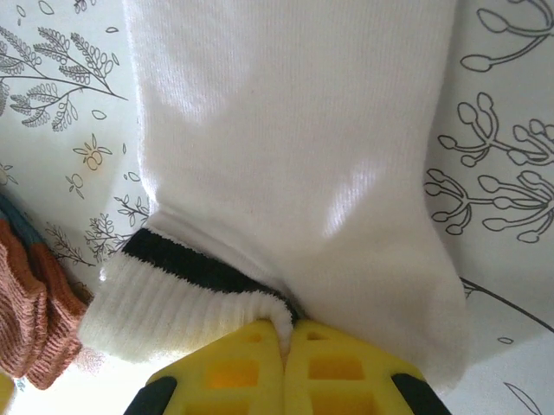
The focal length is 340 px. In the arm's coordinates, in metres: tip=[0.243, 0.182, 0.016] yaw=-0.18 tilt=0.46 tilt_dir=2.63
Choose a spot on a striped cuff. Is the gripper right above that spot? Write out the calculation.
Striped cuff: at (168, 300)
Going straight down, the gripper lands at: (298, 315)
Gap right in the image ~ -0.025 m
Gap up in the image ~ 0.014 m
Image right, in the arm's axes = (cos(yaw), sin(yaw)) = (cos(-0.18), sin(-0.18)) = (0.984, -0.179)
Image up, in the arm's axes = (-sin(yaw), cos(yaw)) = (0.179, 0.984)
Move = gap right * image right + gap up * image up = -0.025 * (0.984, -0.179) + 0.014 * (0.179, 0.984) = (-0.022, 0.018) m
Target = tip + move = (0.243, 0.182) + (-0.022, 0.018) = (0.221, 0.200) m
Distance to move = sqrt((-0.022)**2 + 0.018**2) = 0.028 m
Lined up (within 0.02 m)? 0.028 >= 0.02, so no
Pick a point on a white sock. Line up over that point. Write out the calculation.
White sock: at (287, 110)
Going straight down, the gripper lands at: (298, 315)
Gap right in the image ~ 0.000 m
Gap up in the image ~ 0.060 m
Image right, in the arm's axes = (cos(yaw), sin(yaw)) = (cos(-0.18), sin(-0.18)) = (0.984, -0.179)
Image up, in the arm's axes = (-sin(yaw), cos(yaw)) = (0.179, 0.984)
Move = gap right * image right + gap up * image up = 0.000 * (0.984, -0.179) + 0.060 * (0.179, 0.984) = (0.011, 0.059) m
Target = tip + move = (0.243, 0.182) + (0.011, 0.059) = (0.254, 0.241) m
Distance to move = sqrt(0.011**2 + 0.059**2) = 0.060 m
Lined up before moving (within 0.02 m)? 0.060 >= 0.02, so no
